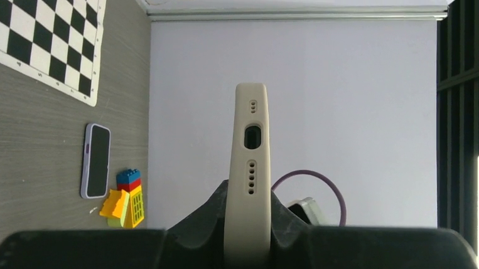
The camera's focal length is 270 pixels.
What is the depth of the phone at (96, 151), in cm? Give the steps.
Actual span ≈ 15.1 cm
Edge pixels: (93, 197), (98, 125)
Span in pixels = √((98 - 93)² + (197 - 125)²) = 72 px
Depth = focal length · actual span / span in pixels = 270 · 15.1 / 72 = 56.6 cm
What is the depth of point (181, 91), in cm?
88.5
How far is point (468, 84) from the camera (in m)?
2.249
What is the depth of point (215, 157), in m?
0.883
